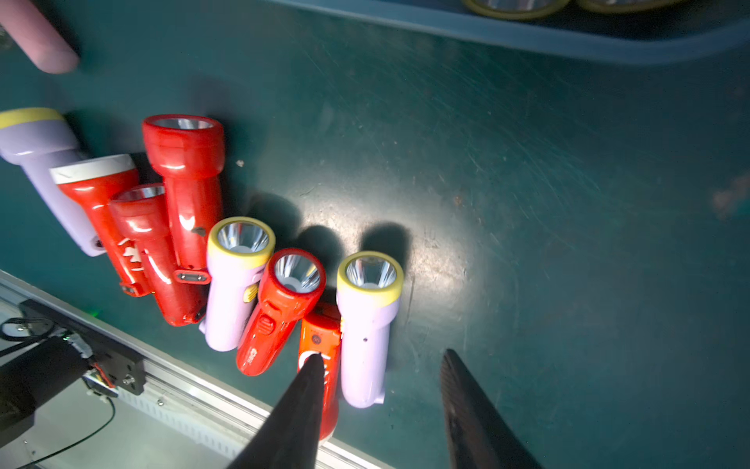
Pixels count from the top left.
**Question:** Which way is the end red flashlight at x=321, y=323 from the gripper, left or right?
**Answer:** Left.

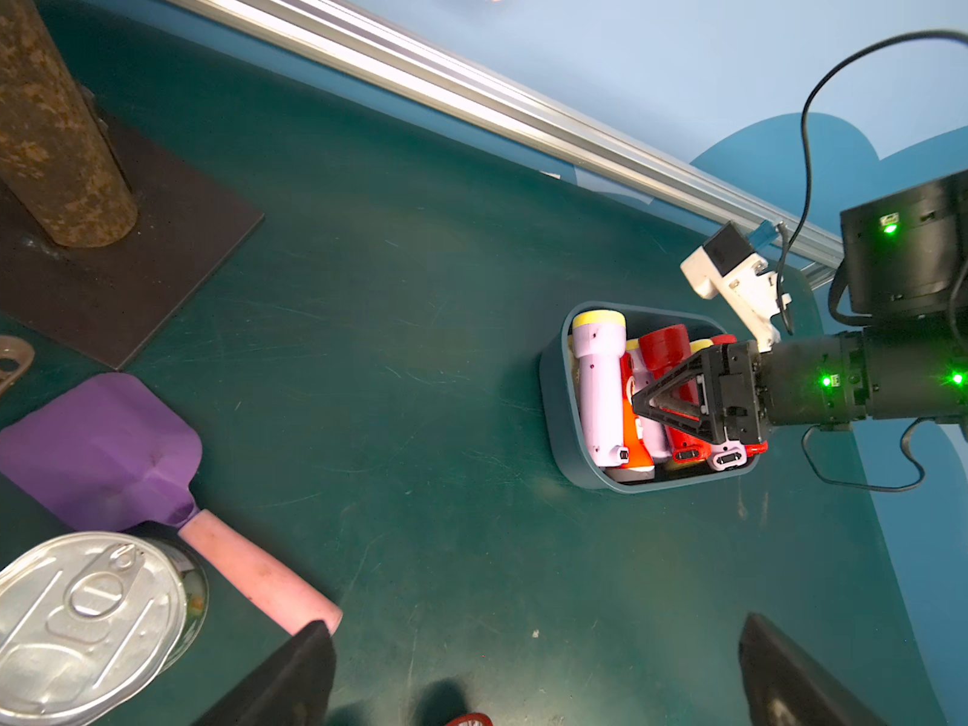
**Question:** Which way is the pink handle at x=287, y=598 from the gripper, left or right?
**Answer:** Left.

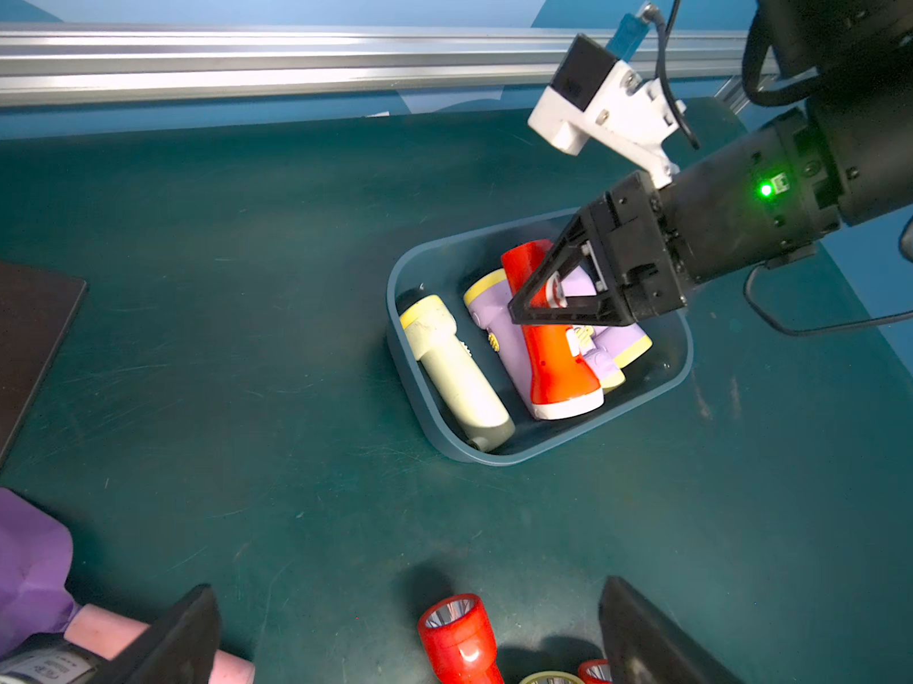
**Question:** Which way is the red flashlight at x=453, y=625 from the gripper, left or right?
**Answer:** Right.

